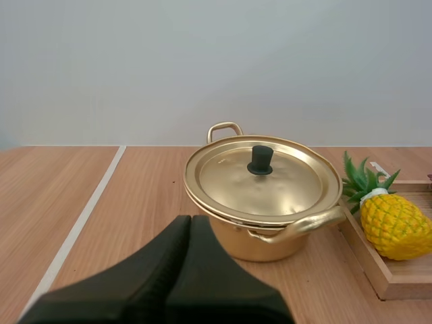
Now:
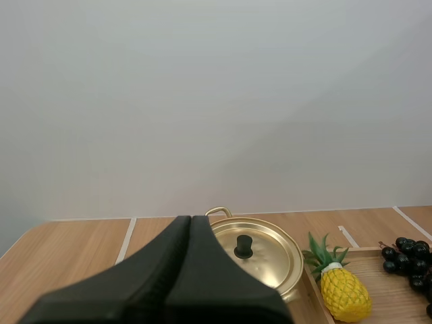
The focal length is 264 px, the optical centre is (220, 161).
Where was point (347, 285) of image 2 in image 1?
[404, 210]
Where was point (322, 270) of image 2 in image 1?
[363, 198]
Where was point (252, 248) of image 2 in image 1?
[271, 165]
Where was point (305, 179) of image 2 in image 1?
[333, 104]
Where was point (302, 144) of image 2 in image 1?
[335, 54]
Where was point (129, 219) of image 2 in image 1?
[117, 147]
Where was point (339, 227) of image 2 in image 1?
[372, 163]
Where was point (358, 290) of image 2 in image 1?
[419, 217]
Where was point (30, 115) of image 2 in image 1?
out of view
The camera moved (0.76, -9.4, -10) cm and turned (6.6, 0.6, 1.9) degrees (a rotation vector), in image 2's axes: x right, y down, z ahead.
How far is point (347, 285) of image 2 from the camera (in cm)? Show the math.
Match in image 1: (404, 210)
Lens distortion: small
Without the rotation = (404, 210) rotated by (-6.6, -0.6, -1.9) degrees = (407, 235)
Parallax in x = 407 - 347 = 60 px
Pixels from centre = 407 - 220 = 187 px
Depth = (focal length · move right - pixels from centre · move ahead) / parallax = (264 · 0.76 - 187 · (-10)) / 60 = (200.64 - (-1870)) / 60 = 2070.64 / 60 = 34.5 cm
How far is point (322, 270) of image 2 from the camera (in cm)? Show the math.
Match in image 1: (363, 198)
Lens distortion: small
Without the rotation = (363, 198) rotated by (-6.6, -0.6, -1.9) degrees = (364, 224)
Parallax in y = 224 - 270 = -46 px
Pixels from centre = 224 - 161 = 63 px
Depth = (focal length · move down - pixels from centre · move ahead) / parallax = (264 · (-9.4) - 63 · (-10)) / (-46) = (-2481.6 - (-630)) / (-46) = -1851.6 / (-46) = 40.3 cm
